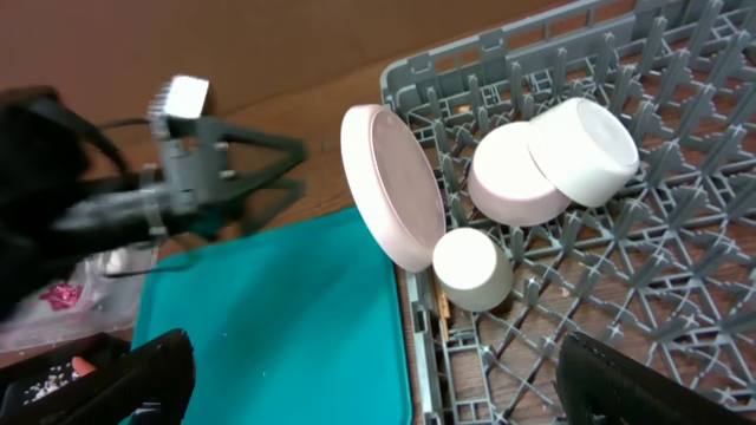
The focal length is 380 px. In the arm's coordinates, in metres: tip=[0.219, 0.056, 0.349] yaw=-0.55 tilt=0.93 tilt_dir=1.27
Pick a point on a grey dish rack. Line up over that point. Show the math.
Grey dish rack: pixel (652, 302)
Where the gripper would land: (481, 388)
Offset right in the picture: about 0.174 m
Offset up in the picture: about 0.077 m
Picture right, in the arm's axes = (cos(yaw), sin(yaw)) = (cos(-0.55), sin(-0.55)) = (0.853, -0.523)
Picture up, in the arm's axes = (-sin(yaw), cos(yaw)) = (0.523, 0.853)
Move = offset right * picture right + offset up * picture up = 0.174 * (0.853, -0.523) + 0.077 * (0.523, 0.853) = (0.189, -0.025) m
Goal = tip + move = (0.219, 0.056) + (0.189, -0.025) = (0.408, 0.031) m
Distance to move = sqrt(0.189^2 + (-0.025)^2) = 0.191 m
Lined up already (within 0.02 m)? 0.191 >= 0.02, so no
